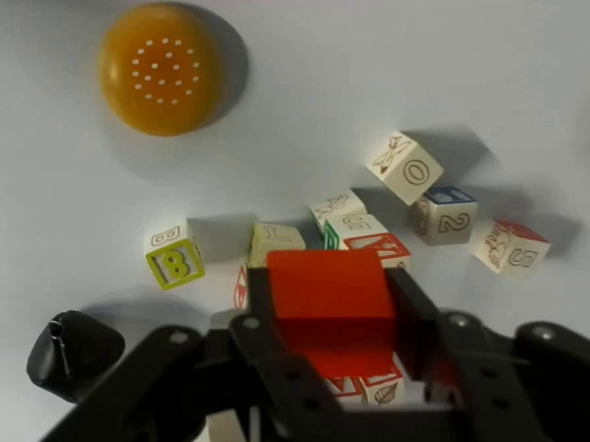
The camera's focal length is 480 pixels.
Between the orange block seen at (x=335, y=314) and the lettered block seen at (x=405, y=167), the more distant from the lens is the lettered block.
